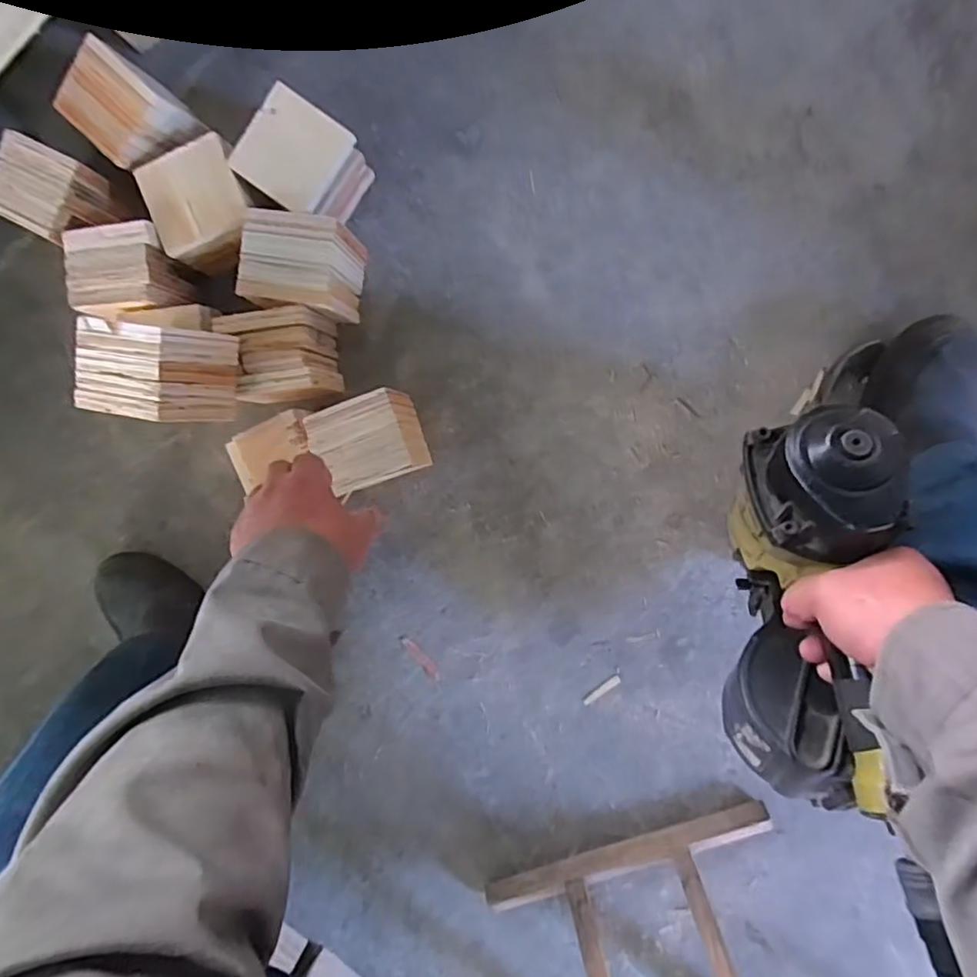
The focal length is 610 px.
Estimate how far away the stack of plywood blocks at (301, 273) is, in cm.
63.1
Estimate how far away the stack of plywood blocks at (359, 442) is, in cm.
62.0
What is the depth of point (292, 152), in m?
0.583
